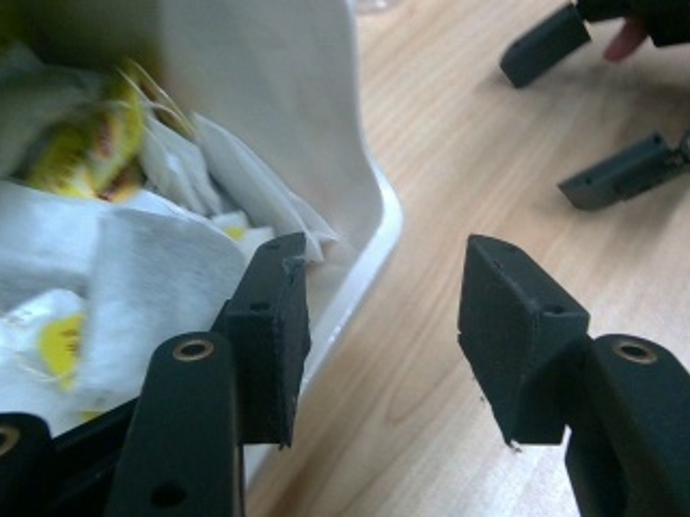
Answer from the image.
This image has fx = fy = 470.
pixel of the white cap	No white cap in view.
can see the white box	Yes.
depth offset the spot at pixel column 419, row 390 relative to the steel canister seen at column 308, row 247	No steel canister visible.
